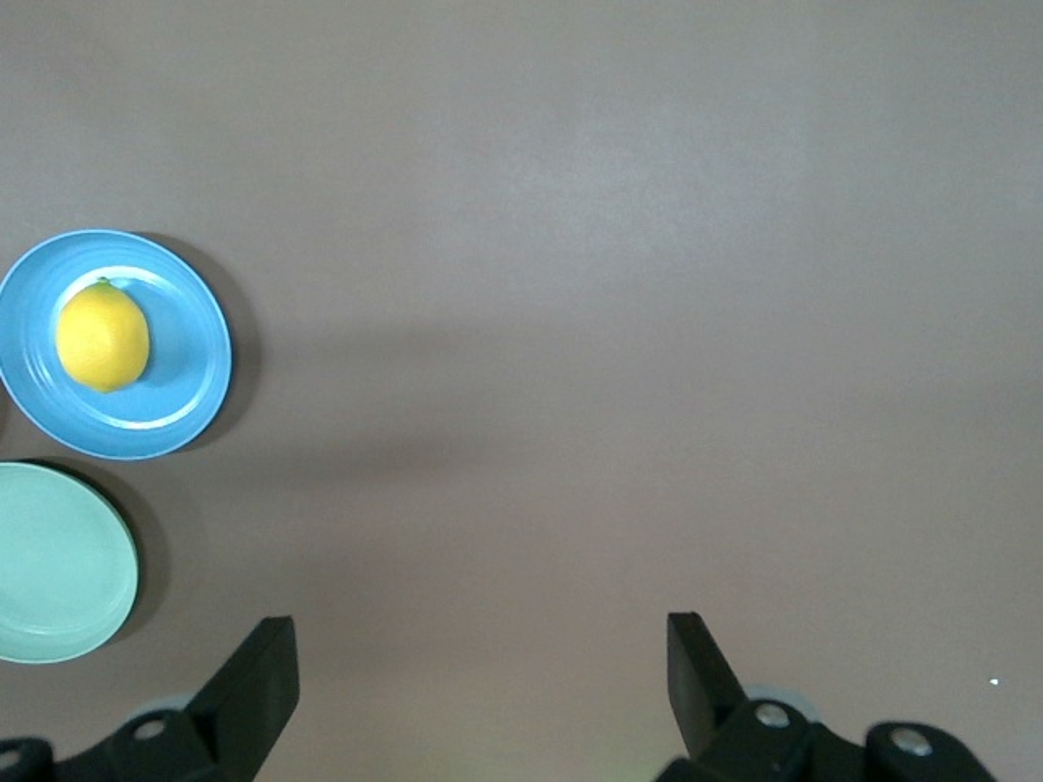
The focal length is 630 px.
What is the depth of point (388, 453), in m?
0.58
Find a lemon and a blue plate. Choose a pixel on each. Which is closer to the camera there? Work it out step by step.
Lemon: pixel (103, 329), depth ≈ 49.0 cm
Blue plate: pixel (147, 419), depth ≈ 56.3 cm
Compare the depths: 49.0 < 56.3
Closer: lemon
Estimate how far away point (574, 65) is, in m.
0.52
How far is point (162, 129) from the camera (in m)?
0.52
